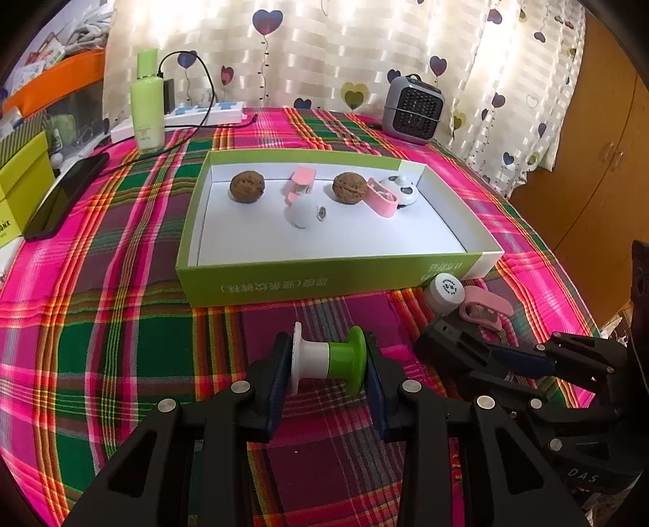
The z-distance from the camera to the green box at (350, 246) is 19.2 cm.
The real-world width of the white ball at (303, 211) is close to 2.3 cm.
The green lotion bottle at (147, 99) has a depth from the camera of 19.7 cm.
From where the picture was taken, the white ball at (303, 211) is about 18.4 cm away.
